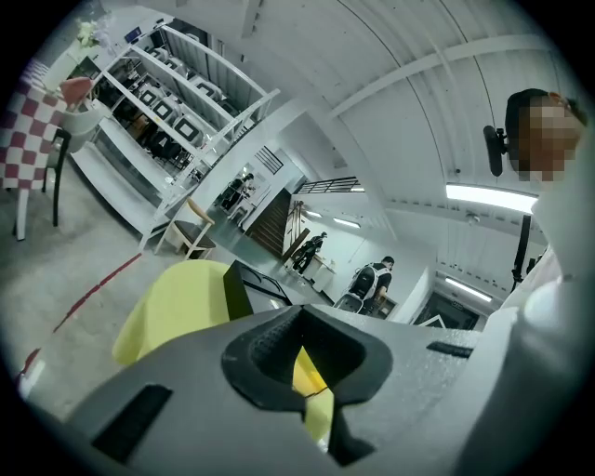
[request] Between pixel <328, 287> and pixel <180, 235>, which is at greater depth?
[reply] Pixel <328, 287>.
[request] Between pixel <391, 226> and pixel <362, 240>, which is at greater depth?
[reply] Pixel <362, 240>.
[request] Between pixel <390, 133> and pixel <317, 230>, which is at greater depth?
[reply] Pixel <317, 230>.
[request] What depth would a depth sensor at the camera report for pixel <252, 208>? No need to be exact. Say it as you would aloud.
[reply] Four hundred five centimetres.
[request] Estimate, in the real 3D scene, the distance from pixel <390, 133> to pixel <362, 240>. No need to be exact. Say it as you would aloud.
[reply] Three hundred twenty centimetres.
